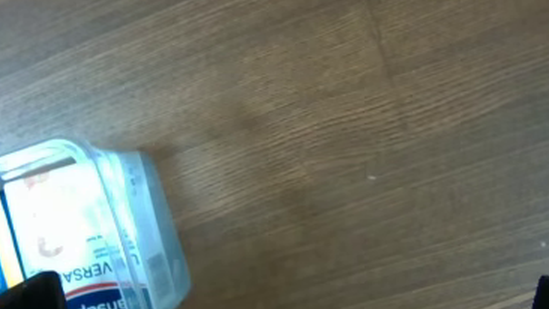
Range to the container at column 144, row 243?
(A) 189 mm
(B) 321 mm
(B) 321 mm
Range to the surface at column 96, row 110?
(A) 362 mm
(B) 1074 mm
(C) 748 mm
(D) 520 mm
(A) 362 mm
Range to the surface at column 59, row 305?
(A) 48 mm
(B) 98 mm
(B) 98 mm
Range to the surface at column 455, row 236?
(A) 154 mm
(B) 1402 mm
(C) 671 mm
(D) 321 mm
(D) 321 mm
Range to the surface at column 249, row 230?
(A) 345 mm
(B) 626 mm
(A) 345 mm
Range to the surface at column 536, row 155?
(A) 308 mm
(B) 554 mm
(A) 308 mm
